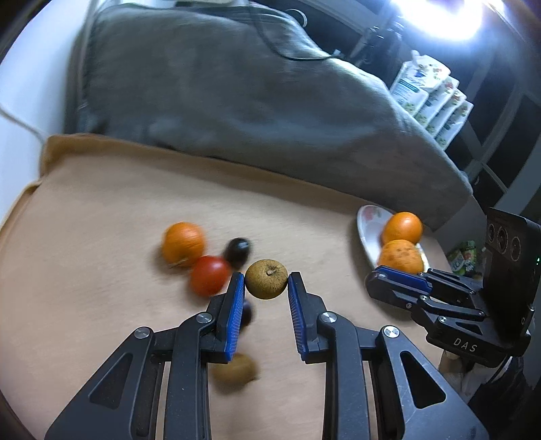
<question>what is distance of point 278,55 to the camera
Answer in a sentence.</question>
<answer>That's 6.3 inches.</answer>
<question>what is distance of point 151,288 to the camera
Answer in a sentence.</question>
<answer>That's 5.6 inches.</answer>
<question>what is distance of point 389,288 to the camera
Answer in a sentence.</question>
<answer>That's 5.5 inches.</answer>
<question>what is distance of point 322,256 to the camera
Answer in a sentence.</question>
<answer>That's 9.2 inches.</answer>
